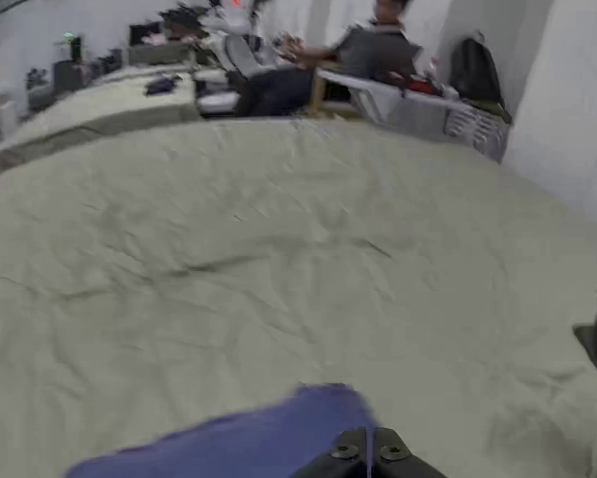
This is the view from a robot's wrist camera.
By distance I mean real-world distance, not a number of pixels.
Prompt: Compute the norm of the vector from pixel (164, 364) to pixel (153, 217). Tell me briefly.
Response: 278 mm

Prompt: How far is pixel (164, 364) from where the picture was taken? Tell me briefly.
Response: 275 mm from the camera.

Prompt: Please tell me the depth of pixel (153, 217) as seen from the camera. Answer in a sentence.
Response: The depth is 483 mm.

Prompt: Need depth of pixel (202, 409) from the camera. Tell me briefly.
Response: Depth: 241 mm.

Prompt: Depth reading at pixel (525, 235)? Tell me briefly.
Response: Roughly 549 mm.

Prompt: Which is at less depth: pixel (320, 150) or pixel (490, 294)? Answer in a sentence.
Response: It's pixel (490, 294).

